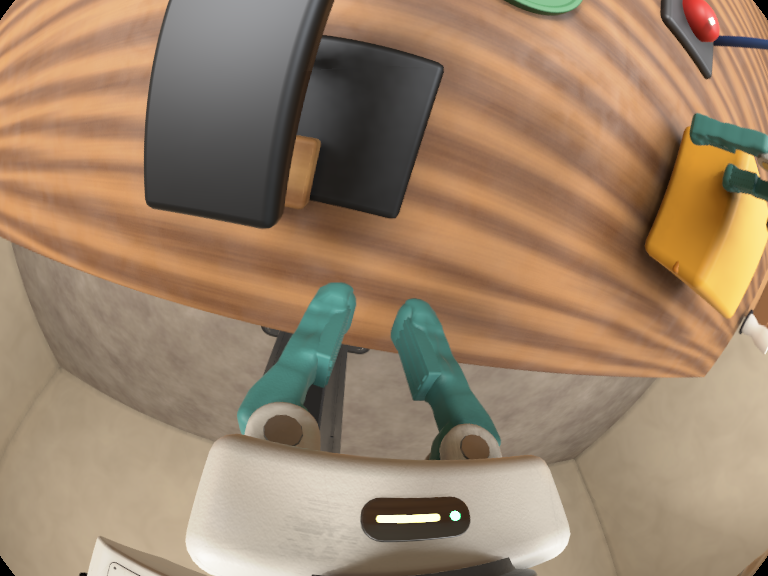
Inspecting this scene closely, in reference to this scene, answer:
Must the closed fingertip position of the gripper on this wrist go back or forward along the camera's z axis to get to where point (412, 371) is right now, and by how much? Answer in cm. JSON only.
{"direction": "back", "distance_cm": 2.4}

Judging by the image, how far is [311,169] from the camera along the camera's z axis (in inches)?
6.73

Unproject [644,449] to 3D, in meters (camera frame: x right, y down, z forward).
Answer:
(2.683, 1.663, 1.664)

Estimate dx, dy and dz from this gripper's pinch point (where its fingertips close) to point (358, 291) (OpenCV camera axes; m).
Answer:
(-0.018, -0.008, 0.121)

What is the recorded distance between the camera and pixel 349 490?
3.7 centimetres

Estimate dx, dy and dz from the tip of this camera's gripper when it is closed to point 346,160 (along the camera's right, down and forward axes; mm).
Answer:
(-22, -101, 62)

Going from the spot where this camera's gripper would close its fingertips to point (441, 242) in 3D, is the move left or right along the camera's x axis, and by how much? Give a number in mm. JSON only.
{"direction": "right", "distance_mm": 51}

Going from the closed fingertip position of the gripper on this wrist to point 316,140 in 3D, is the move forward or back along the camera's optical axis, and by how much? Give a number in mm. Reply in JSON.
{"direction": "forward", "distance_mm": 41}

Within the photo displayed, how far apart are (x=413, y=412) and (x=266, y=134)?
1752 mm

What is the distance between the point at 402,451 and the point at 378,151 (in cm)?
218.0

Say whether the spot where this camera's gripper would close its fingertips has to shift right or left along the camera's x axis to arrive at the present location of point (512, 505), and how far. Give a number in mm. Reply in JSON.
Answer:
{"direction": "right", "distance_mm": 29}

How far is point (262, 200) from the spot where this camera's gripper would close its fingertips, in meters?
0.07

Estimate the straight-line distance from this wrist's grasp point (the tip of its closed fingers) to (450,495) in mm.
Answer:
88

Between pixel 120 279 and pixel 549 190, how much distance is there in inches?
17.65

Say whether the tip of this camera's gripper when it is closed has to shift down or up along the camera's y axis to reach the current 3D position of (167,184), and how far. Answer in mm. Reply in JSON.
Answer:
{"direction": "up", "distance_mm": 53}

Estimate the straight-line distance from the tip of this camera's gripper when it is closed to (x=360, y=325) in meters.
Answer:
0.14

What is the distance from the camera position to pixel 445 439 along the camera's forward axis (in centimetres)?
6.7

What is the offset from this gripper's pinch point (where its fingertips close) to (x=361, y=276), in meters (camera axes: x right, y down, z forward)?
(-0.015, -0.020, 0.114)

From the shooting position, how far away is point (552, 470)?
238.5 cm

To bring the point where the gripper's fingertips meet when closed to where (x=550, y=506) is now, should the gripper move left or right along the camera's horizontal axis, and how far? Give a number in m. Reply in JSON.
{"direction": "right", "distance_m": 0.039}
